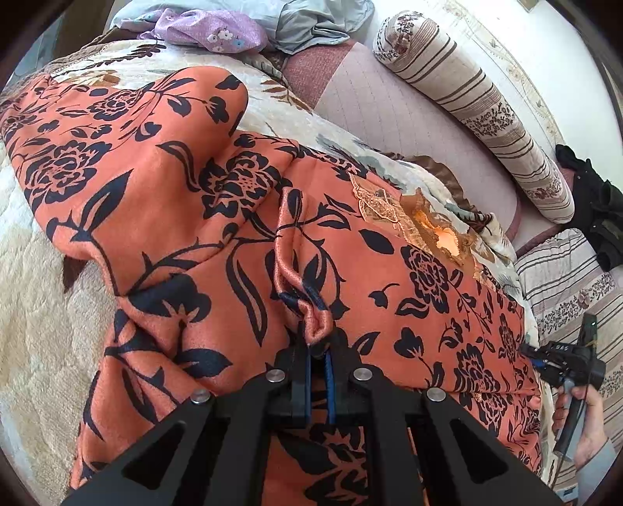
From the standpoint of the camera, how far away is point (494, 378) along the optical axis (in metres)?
0.169

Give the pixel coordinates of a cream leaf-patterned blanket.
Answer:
(35, 311)

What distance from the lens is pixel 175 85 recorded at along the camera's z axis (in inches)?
4.10

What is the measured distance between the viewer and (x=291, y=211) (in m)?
0.141

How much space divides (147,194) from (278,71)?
1.392 feet

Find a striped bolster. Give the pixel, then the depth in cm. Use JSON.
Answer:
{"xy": [479, 109], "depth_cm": 30.0}

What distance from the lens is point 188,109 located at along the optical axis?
0.321 ft

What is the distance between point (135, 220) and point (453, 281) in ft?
0.862

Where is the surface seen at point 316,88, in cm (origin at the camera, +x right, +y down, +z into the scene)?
(1.2, -33.8, 36.1)

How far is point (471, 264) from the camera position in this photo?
27.6 centimetres

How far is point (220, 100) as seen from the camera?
119mm

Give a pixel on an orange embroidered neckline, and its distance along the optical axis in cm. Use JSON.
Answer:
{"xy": [435, 233], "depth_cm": 25.6}

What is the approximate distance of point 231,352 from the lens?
0.081 m

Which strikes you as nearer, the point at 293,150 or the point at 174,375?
the point at 174,375

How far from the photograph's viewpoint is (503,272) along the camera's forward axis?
1.430ft

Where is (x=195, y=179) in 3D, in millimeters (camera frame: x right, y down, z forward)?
(-57, -43, 104)

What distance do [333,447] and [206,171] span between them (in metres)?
0.155

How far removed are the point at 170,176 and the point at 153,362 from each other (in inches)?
2.92

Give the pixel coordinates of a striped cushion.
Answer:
(564, 288)

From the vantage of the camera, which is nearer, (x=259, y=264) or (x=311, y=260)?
(x=259, y=264)

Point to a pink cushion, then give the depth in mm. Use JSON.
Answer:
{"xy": [389, 109], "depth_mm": 377}
